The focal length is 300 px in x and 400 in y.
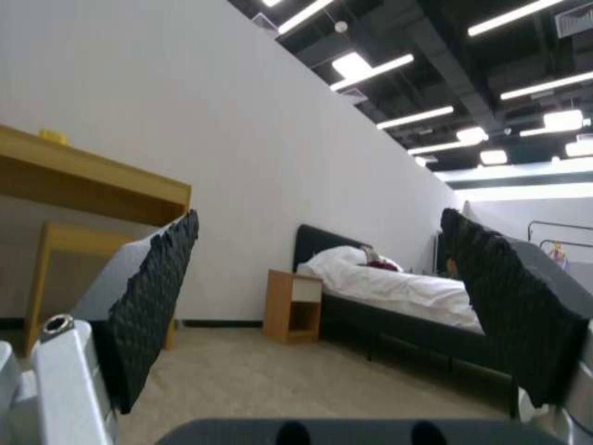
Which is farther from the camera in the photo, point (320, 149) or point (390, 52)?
point (390, 52)

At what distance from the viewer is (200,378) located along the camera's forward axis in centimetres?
147.8

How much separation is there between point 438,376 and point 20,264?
8.919 ft

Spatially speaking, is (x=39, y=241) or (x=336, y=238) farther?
(x=336, y=238)

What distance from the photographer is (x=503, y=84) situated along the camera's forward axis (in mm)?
5546

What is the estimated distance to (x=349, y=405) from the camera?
147.3 cm

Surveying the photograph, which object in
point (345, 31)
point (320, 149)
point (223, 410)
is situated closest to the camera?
point (223, 410)

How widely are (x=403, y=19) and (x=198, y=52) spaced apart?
130.35 inches

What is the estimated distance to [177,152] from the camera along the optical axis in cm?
229.5

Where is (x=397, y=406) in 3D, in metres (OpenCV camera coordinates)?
(0.520, 0.724, 1.554)

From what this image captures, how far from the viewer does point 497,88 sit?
18.466 feet

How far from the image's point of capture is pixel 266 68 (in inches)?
111.89

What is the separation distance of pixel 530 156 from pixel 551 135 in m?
0.57

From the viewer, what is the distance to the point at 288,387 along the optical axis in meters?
1.56

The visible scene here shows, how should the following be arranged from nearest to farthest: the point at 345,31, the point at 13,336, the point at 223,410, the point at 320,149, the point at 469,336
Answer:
the point at 223,410, the point at 13,336, the point at 469,336, the point at 320,149, the point at 345,31

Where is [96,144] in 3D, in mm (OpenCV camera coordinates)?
(-1310, -373, 1939)

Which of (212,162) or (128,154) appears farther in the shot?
(212,162)

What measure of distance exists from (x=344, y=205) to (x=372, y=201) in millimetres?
576

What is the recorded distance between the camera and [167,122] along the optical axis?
2239 mm

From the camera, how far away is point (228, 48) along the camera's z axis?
256.8cm

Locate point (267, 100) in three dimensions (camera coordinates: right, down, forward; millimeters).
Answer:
(-289, -861, 2860)

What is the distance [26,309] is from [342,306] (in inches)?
84.31

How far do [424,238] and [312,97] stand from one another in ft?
9.67
